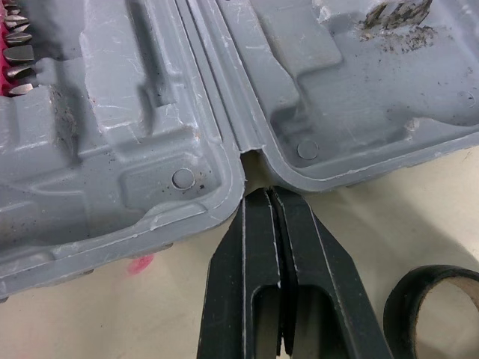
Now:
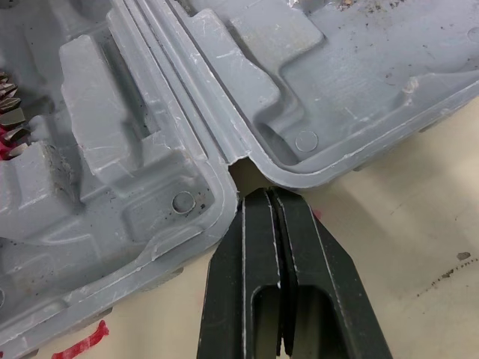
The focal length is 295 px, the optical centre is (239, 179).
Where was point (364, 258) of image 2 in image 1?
[116, 344]
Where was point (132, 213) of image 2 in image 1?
moved
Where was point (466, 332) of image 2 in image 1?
out of view
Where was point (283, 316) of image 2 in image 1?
on the gripper
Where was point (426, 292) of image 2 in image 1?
out of view
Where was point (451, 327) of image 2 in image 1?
out of view
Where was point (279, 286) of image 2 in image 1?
on the gripper
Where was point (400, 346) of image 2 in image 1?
out of view
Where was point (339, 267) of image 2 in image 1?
on the gripper
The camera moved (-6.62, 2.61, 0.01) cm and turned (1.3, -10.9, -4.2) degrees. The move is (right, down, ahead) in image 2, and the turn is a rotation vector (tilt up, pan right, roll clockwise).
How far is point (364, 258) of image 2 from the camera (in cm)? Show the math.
Same point in image 1: (116, 344)
Lens distortion: small
With the camera's turn undone = (116, 344) rotated by (-1.3, 10.9, 4.2) degrees = (165, 335)
Disparity in x = 165 - 364 = -199 px
Pixels from centre = 165 - 239 = -74 px
Depth = (focal length * move right - pixels from centre * move ahead) / disparity = (295 * (-6.62) - (-74) * 0.01) / (-199) = (-1952.9 - (-0.74)) / (-199) = -1952.16 / (-199) = 9.8 cm
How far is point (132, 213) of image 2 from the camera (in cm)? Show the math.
Same point in image 1: it moved, so can't triangulate
Depth ≈ 10.1 cm
